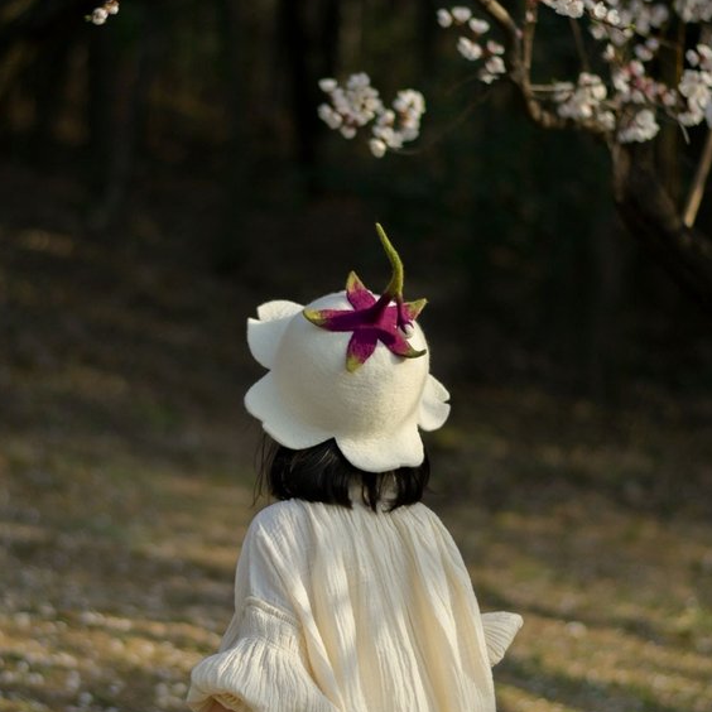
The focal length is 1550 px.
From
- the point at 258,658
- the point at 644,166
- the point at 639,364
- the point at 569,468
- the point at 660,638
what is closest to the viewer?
the point at 258,658

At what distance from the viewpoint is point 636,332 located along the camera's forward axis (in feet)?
53.7

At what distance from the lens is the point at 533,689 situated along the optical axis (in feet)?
22.6

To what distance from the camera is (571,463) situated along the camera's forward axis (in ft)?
39.6

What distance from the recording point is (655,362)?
51.3 feet

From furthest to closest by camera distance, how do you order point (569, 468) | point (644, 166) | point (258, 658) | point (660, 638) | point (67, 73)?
point (67, 73)
point (569, 468)
point (660, 638)
point (644, 166)
point (258, 658)

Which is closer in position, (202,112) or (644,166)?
(644,166)

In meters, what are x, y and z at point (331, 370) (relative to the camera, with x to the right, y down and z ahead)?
(-0.04, 0.03, 2.77)

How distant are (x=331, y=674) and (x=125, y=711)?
3285mm

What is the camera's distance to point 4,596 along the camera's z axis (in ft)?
23.0

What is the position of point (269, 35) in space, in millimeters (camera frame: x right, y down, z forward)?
(-1443, -5341, 25845)

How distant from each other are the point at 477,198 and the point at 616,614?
5794 mm

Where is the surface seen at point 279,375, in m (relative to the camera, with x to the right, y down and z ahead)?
(-0.14, 0.04, 2.86)

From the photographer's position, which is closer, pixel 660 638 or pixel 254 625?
pixel 254 625

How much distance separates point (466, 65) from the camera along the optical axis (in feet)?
43.4

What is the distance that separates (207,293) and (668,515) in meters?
6.66

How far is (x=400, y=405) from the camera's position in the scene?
9.27 ft

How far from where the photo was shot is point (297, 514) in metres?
2.78

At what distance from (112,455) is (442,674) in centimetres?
791

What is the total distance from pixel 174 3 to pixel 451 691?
17164 millimetres

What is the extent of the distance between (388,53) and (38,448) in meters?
15.6

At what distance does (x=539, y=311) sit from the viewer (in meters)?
15.3

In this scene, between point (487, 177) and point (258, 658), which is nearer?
point (258, 658)
